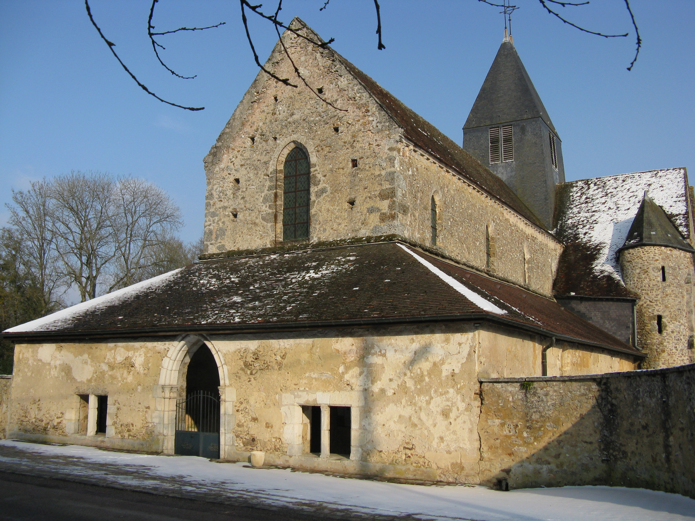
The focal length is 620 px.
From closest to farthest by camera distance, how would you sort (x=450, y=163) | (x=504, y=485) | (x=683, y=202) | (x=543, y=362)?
(x=504, y=485) < (x=543, y=362) < (x=450, y=163) < (x=683, y=202)

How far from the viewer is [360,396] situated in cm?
1147

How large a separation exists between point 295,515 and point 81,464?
5628 millimetres

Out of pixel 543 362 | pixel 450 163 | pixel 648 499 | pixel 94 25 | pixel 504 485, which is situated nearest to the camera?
pixel 94 25

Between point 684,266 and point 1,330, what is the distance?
28.6 meters

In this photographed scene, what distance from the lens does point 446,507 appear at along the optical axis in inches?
335

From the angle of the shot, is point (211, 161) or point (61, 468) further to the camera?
point (211, 161)

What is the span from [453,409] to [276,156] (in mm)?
9293

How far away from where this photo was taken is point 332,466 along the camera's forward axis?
11.5 meters

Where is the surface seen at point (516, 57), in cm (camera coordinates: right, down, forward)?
(821, -986, 2994)

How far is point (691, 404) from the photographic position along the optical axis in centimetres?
790

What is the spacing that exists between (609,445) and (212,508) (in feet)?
20.0

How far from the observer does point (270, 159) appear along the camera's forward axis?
17.2m

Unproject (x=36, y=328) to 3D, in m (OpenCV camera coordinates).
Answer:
(-7.51, 1.64, 14.91)

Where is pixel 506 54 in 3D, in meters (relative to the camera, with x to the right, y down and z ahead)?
(7.72, -9.98, 29.88)

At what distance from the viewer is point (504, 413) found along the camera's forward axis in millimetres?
10453

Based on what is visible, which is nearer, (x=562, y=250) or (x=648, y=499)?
(x=648, y=499)

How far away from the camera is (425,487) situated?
10.1 m

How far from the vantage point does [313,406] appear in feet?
41.6

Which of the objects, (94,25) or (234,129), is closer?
(94,25)

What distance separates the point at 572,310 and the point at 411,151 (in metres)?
11.1

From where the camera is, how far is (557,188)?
96.7ft

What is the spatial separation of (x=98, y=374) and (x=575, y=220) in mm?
20794
